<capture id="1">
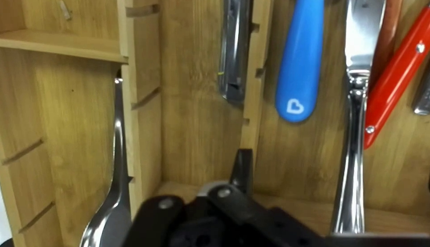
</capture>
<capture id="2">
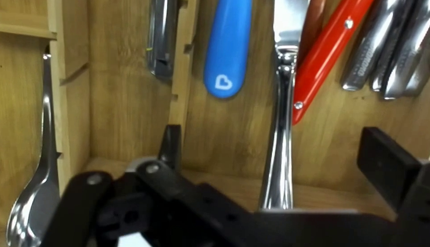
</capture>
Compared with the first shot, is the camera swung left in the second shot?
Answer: no
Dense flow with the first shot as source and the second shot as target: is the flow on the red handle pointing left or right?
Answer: left
